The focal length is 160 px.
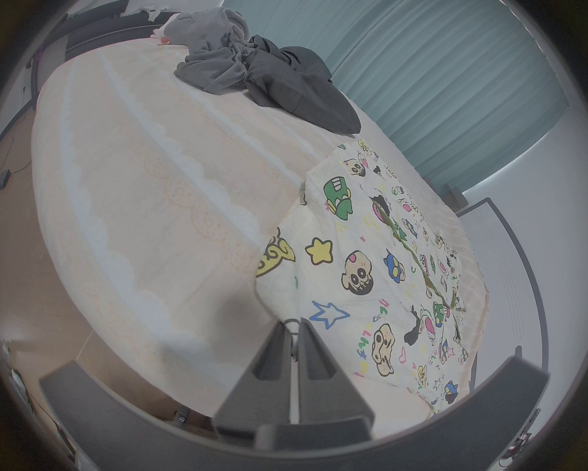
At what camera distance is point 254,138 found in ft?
0.50

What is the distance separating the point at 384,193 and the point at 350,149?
0.349 ft

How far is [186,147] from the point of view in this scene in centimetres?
10.4

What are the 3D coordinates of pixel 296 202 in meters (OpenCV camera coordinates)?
(0.003, -0.029, 0.140)

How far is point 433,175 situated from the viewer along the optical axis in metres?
1.20

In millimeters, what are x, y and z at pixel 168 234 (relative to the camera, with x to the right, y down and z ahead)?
(-72, -1, 77)

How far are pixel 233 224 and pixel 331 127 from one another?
29.5cm

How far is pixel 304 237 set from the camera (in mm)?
124

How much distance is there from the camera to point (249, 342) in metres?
0.08

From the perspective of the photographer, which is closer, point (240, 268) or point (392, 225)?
point (240, 268)

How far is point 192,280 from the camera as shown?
76mm

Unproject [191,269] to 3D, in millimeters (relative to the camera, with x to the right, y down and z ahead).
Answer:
(-56, 19, 77)

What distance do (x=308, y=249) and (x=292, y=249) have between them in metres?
0.01

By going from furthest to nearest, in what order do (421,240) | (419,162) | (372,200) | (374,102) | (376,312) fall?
(419,162) → (374,102) → (421,240) → (372,200) → (376,312)

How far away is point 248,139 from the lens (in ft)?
0.48

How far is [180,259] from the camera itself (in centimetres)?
7.6

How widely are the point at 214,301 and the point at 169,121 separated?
16.1 cm

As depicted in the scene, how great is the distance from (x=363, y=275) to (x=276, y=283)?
3.65 inches

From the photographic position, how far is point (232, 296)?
0.273 feet

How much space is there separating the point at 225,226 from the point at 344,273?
10.1cm

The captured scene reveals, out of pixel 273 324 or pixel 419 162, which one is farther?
pixel 419 162

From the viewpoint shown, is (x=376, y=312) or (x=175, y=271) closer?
(x=175, y=271)

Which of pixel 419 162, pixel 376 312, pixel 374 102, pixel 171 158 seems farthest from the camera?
pixel 419 162
